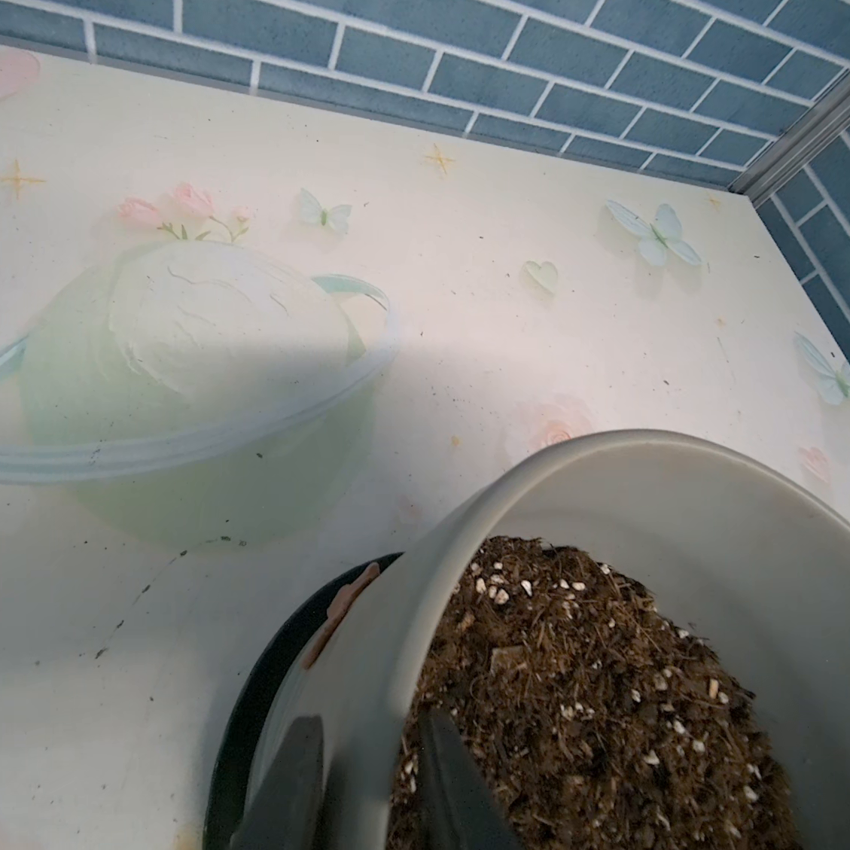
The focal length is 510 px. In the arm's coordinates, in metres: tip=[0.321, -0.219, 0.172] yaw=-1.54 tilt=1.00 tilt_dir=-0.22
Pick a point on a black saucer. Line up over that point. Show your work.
Black saucer: at (254, 699)
Spot straight below the gripper: (372, 722)
Gap right in the image ≈ 0.002 m
Gap up in the image ≈ 0.009 m
Image right, in the arm's axes = (cos(yaw), sin(yaw)) = (cos(-1.54), sin(-1.54)) = (0.031, -1.000)
Image up, in the arm's axes = (-sin(yaw), cos(yaw)) = (1.000, 0.031)
Move = gap right × image right + gap up × image up = 0.002 × (0.031, -1.000) + 0.009 × (1.000, 0.031) = (0.009, -0.002) m
New position = tip + move = (0.321, -0.219) + (0.009, -0.002) = (0.330, -0.221) m
Length of the move = √(0.009² + (-0.002)²) = 0.009 m
Lined up before moving (within 0.02 m)? 0.009 < 0.02, so yes
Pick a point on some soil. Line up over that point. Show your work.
Soil: at (595, 706)
Spot straight below the gripper: (372, 722)
Gap right in the image ≈ 0.092 m
Gap up in the image ≈ 0.003 m
Image right, in the arm's axes = (cos(yaw), sin(yaw)) = (cos(-1.54), sin(-1.54)) = (0.031, -1.000)
Image up, in the arm's axes = (-sin(yaw), cos(yaw)) = (1.000, 0.031)
Move = gap right × image right + gap up × image up = 0.092 × (0.031, -1.000) + 0.003 × (1.000, 0.031) = (0.006, -0.092) m
New position = tip + move = (0.321, -0.219) + (0.006, -0.092) = (0.327, -0.311) m
Length of the move = √(0.006² + (-0.092)²) = 0.092 m
Lined up before moving (within 0.02 m)? 0.092 ≥ 0.02, so no
